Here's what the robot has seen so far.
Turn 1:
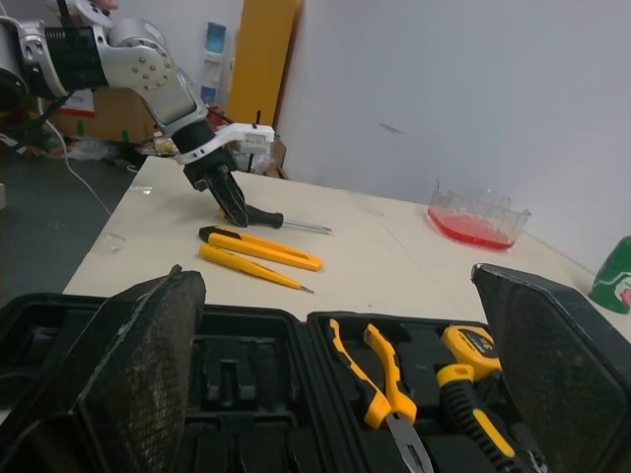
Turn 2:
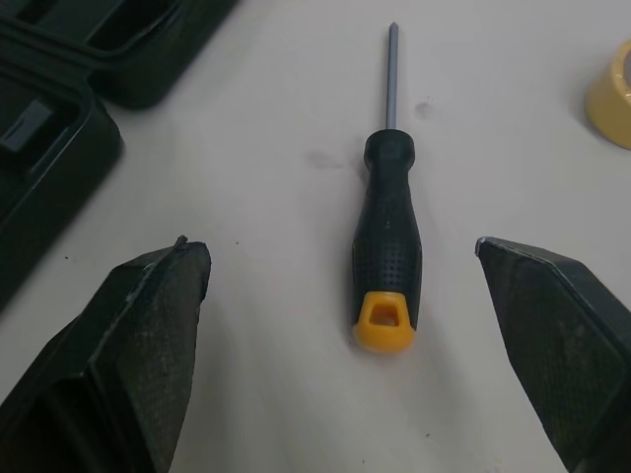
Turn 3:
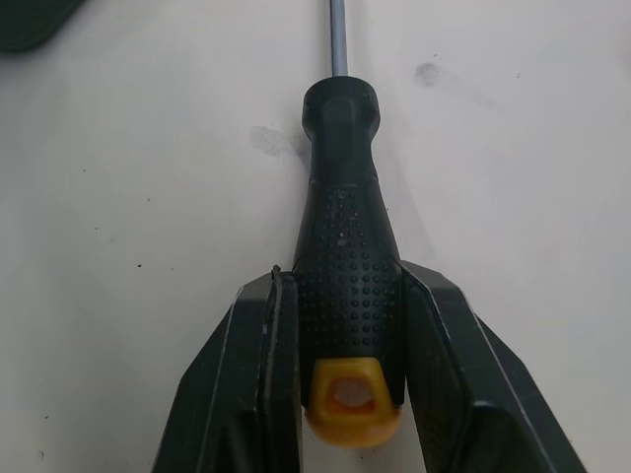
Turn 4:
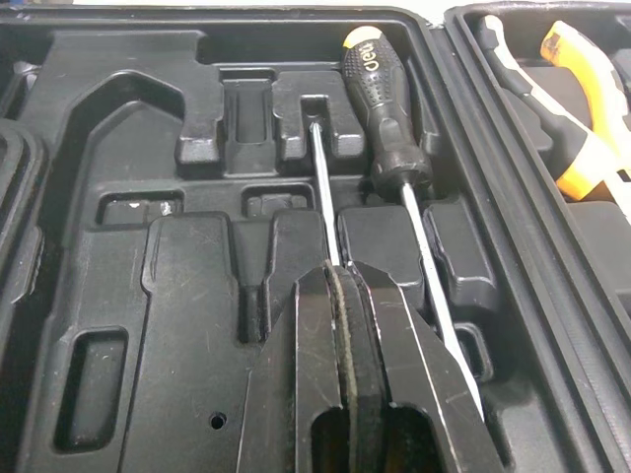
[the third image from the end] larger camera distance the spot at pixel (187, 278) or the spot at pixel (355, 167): the spot at pixel (355, 167)
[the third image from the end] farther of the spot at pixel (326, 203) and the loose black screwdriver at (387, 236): the spot at pixel (326, 203)
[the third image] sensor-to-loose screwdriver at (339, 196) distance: 8.6 centimeters
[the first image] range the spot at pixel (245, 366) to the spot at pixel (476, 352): 18.5 centimeters
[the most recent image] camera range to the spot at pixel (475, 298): 11.0 centimeters
